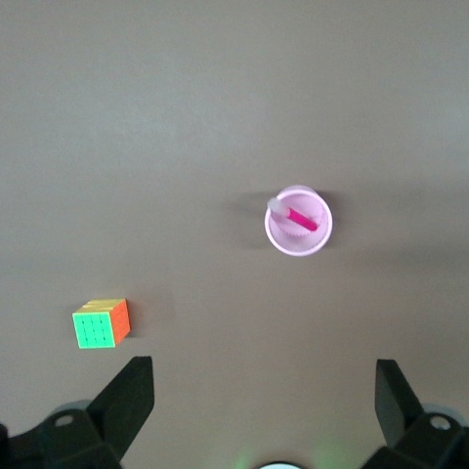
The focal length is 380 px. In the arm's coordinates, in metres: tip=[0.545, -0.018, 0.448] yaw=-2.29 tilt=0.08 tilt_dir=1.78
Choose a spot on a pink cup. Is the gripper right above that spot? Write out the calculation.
Pink cup: at (290, 238)
Where the gripper would land: (293, 239)
Offset right in the picture ≈ -0.005 m
Offset up in the picture ≈ 0.000 m
Picture right, in the arm's axes = (cos(yaw), sin(yaw)) = (cos(-2.29), sin(-2.29)) = (-0.659, -0.752)
Picture up, in the arm's axes = (-sin(yaw), cos(yaw)) = (0.752, -0.659)
Move = offset right * picture right + offset up * picture up = -0.005 * (-0.659, -0.752) + 0.000 * (0.752, -0.659) = (0.003, 0.004) m
Goal = tip + move = (0.545, -0.018) + (0.003, 0.004) = (0.548, -0.014) m
Length of the move = sqrt(0.003^2 + 0.004^2) = 0.005 m
Lined up (within 0.02 m)? 0.005 < 0.02, so yes
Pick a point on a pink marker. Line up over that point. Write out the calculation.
Pink marker: at (276, 204)
Where the gripper would land: (293, 239)
Offset right in the picture ≈ -0.020 m
Offset up in the picture ≈ 0.057 m
Picture right, in the arm's axes = (cos(yaw), sin(yaw)) = (cos(-2.29), sin(-2.29)) = (-0.659, -0.752)
Picture up, in the arm's axes = (-sin(yaw), cos(yaw)) = (0.752, -0.659)
Move = offset right * picture right + offset up * picture up = -0.020 * (-0.659, -0.752) + 0.057 * (0.752, -0.659) = (0.056, -0.023) m
Goal = tip + move = (0.545, -0.018) + (0.056, -0.023) = (0.601, -0.041) m
Length of the move = sqrt(0.056^2 + (-0.023)^2) = 0.061 m
Already lined up (within 0.02 m)? 0.061 >= 0.02, so no
